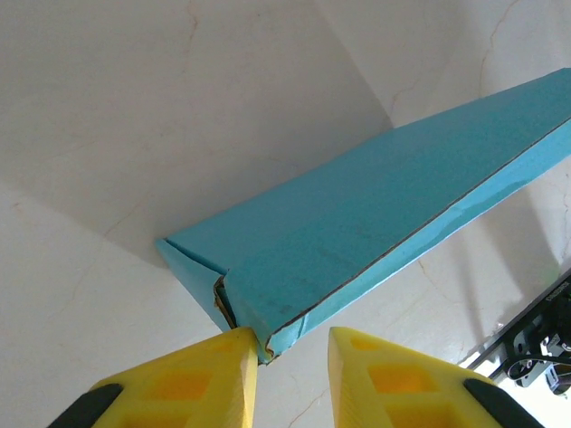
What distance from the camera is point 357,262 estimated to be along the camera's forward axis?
9.7 centimetres

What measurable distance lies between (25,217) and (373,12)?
0.274 meters

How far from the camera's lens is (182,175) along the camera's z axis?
0.218 metres

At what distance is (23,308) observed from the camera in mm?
186

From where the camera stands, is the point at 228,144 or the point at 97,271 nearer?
the point at 97,271

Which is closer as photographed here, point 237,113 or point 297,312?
point 297,312

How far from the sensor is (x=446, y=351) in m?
0.338

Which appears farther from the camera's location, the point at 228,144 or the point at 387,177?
the point at 228,144

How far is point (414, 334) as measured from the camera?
317mm

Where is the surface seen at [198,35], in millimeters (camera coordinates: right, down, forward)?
(-53, -110, 217)

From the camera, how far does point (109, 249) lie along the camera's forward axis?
0.203 m

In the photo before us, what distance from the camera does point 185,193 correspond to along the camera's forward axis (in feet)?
0.721

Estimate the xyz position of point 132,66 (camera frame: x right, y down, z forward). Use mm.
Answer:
(-88, -84, 202)

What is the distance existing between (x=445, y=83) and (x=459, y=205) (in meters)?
0.243

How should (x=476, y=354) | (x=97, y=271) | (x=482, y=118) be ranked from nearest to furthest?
1. (x=482, y=118)
2. (x=97, y=271)
3. (x=476, y=354)

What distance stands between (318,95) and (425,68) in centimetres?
11.4

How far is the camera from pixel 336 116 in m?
0.265

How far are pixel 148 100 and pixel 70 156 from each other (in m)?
0.053

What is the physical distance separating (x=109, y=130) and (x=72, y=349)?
0.124 m

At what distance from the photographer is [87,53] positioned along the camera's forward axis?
0.192 metres

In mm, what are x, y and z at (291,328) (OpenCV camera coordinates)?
(2, 27, 86)

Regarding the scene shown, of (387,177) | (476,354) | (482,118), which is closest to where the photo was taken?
(387,177)

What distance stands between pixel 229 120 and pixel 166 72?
46mm
